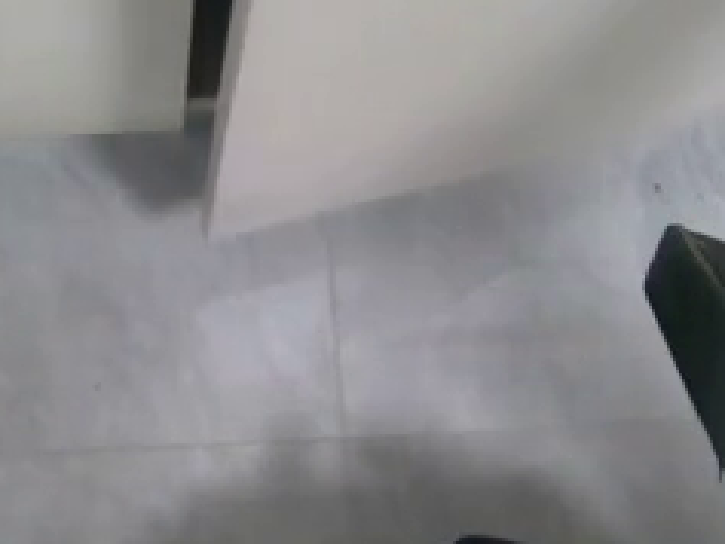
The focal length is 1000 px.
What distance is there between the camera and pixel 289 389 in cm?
80.0

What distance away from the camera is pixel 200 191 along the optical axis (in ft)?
2.676

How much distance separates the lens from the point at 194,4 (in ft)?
1.778

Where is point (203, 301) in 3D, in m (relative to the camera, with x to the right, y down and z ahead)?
(-0.132, 0.023, 0.798)

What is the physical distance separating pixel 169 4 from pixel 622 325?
50.4 centimetres

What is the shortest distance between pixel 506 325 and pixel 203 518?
0.969 feet

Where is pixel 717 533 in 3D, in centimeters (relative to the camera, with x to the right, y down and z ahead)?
(28.3, 21.4, 85.6)

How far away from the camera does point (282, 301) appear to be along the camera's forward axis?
81.4 centimetres

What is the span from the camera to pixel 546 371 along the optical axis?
2.791ft

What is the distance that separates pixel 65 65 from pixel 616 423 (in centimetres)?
53.2

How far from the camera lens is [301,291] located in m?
0.819

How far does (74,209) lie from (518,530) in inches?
17.34

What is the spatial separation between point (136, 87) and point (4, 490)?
1.098ft

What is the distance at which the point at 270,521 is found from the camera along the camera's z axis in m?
0.773

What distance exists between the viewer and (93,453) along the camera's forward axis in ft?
2.472

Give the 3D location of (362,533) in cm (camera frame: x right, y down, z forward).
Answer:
(-0.4, 20.6, 78.7)

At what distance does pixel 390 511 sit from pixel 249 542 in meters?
0.115

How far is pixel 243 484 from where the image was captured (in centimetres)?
77.4
